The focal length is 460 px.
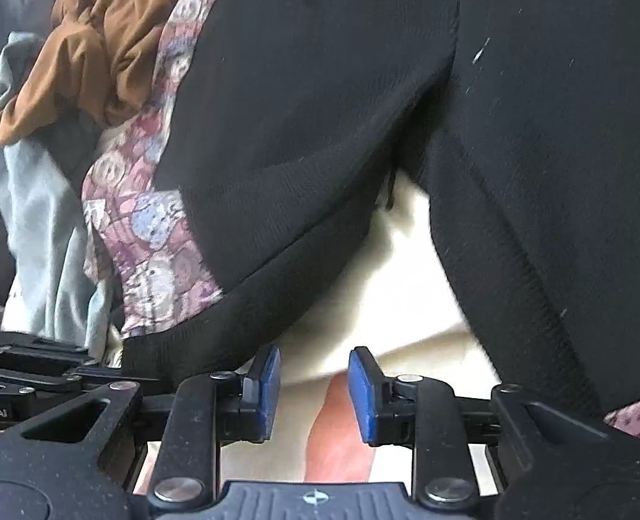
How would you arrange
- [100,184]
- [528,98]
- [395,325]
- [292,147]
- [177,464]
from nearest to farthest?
[177,464] < [528,98] < [395,325] < [292,147] < [100,184]

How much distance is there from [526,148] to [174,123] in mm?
302

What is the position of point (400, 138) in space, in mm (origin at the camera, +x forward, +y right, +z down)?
(210, 38, -57)

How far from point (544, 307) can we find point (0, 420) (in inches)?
9.42

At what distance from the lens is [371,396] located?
0.09 meters

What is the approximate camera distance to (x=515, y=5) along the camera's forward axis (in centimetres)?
17.4

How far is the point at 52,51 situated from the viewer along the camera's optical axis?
384mm

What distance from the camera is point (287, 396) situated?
0.24m

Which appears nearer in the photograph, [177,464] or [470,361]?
[177,464]

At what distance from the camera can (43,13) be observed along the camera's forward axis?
55.0 centimetres

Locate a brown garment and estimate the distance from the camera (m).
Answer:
[112, 12], 0.417 m

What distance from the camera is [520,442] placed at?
0.07 metres

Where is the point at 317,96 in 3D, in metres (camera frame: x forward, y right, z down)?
(0.249, -0.002, -0.092)

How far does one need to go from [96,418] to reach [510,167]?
0.16 meters

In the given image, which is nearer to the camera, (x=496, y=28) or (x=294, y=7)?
(x=496, y=28)

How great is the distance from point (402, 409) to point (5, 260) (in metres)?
0.77

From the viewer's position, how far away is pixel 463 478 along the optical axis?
0.06 m

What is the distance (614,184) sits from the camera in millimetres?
139
